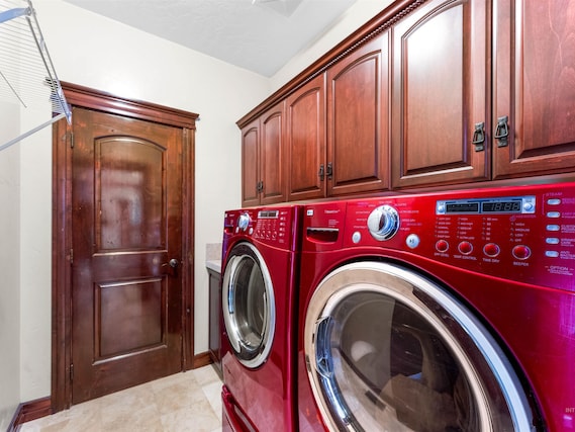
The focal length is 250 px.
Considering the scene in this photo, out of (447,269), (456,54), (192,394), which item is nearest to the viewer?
(447,269)

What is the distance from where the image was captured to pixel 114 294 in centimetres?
186

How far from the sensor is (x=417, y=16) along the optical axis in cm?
100

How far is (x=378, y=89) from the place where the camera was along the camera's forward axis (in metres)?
1.15

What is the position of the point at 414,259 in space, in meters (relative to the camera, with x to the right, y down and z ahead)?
(0.29, 0.10, 0.55)

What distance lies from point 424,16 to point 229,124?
1.77 metres

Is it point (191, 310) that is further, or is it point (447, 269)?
point (191, 310)

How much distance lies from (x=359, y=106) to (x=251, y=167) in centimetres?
120

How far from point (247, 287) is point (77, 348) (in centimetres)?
139

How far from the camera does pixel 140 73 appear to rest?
1.98 metres

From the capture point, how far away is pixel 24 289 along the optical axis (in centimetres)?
160

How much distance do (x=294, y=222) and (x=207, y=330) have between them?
179 cm

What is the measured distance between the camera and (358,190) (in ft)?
4.10

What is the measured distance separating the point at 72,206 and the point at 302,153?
161 centimetres

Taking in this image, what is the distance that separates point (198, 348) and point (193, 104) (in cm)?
213

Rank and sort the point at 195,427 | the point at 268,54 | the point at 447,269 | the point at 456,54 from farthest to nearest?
the point at 268,54 → the point at 195,427 → the point at 456,54 → the point at 447,269

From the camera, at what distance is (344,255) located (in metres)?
0.71

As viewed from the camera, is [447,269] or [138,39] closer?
[447,269]

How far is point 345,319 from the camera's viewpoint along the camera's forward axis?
0.75 m

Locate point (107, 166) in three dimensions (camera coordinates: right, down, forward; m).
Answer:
(-1.32, -0.36, 1.84)

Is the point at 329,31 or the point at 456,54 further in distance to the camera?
the point at 329,31

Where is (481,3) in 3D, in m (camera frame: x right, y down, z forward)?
(0.65, -0.71, 0.81)

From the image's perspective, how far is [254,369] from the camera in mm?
1044
